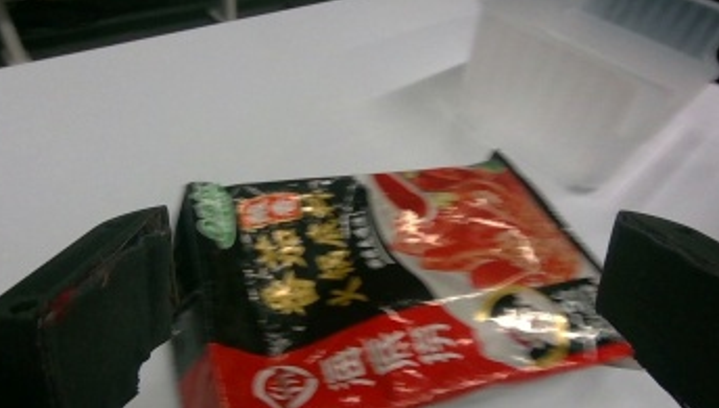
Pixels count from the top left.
distance camera to the glossy red-and-black foil sauce packet at pixel (393, 306)	205 mm
distance camera to pixel (636, 53)	448 mm
distance camera to pixel (174, 88)	356 mm
